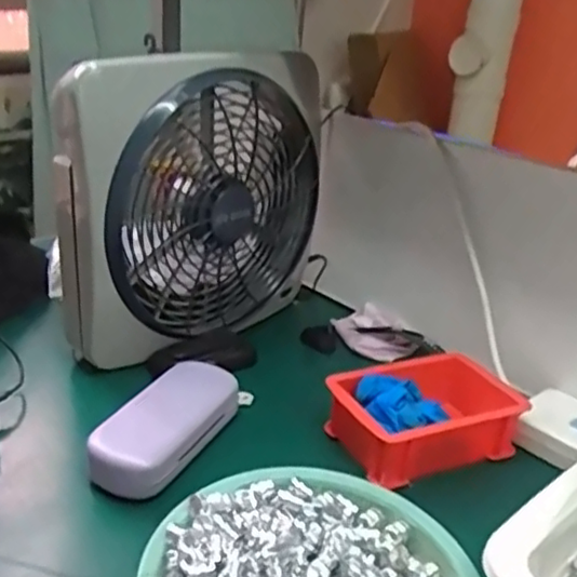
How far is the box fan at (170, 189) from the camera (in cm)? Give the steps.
Opposite edges: (136, 56), (136, 365)
Physical size ≈ 31.5 cm
Size in pixels = 365 - 56 = 309 px
Focal length ≈ 680 px
Depth = focal length × physical size / size in pixels = 680 × 31.5 / 309 = 69.3 cm
